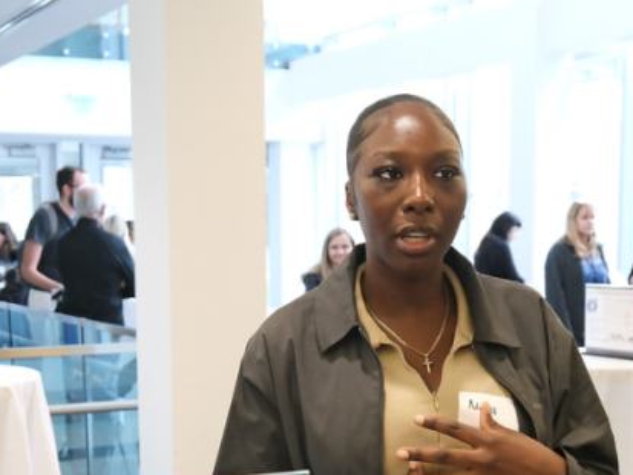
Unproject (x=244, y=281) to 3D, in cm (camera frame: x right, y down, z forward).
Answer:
(-33, 20, 435)

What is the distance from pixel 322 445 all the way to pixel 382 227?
37 centimetres

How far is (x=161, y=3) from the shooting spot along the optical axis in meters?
4.27

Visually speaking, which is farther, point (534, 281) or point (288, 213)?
point (288, 213)

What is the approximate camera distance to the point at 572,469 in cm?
139

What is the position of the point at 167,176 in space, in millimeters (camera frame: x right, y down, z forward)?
(-662, -272, 4232)

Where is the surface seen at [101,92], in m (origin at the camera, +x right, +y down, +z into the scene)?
(-3.30, -2.24, 14.71)

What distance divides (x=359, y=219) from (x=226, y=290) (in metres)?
2.77

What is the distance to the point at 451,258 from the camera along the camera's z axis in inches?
66.3

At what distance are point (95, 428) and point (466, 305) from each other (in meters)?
3.51

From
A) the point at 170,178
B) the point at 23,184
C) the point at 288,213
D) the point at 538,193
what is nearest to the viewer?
the point at 170,178

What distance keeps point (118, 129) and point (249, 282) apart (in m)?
11.0

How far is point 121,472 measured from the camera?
4.80 metres

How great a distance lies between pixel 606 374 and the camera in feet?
11.6

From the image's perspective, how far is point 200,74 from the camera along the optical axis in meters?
4.30

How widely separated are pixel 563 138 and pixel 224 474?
31.9 feet

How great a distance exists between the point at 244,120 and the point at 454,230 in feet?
9.63

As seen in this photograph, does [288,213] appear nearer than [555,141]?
No

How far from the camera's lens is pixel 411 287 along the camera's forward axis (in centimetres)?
159

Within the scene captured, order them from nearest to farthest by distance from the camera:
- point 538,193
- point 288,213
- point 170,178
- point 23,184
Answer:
point 170,178 → point 538,193 → point 23,184 → point 288,213

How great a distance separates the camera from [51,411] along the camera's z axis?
4559 millimetres

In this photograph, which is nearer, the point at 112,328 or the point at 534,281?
the point at 112,328

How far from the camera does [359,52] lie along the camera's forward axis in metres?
14.1
